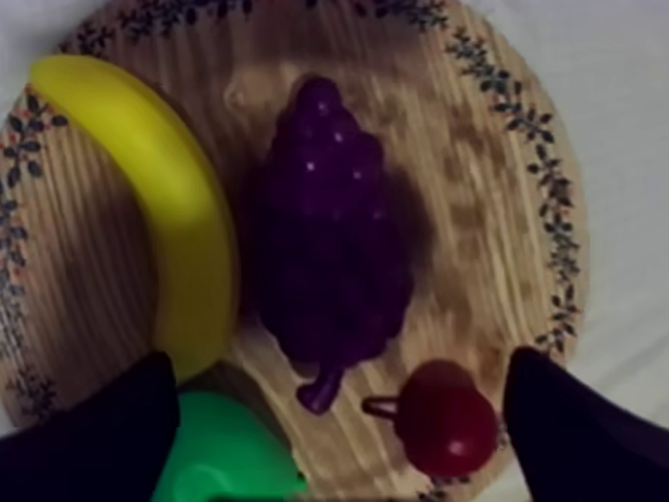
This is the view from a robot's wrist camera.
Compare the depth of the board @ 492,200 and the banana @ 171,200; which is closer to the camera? banana
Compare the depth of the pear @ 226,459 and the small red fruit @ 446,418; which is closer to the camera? pear
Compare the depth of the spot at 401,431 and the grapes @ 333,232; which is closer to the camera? grapes @ 333,232
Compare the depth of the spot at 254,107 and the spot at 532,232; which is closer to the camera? spot at 254,107
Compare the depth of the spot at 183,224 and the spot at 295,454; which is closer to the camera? spot at 183,224
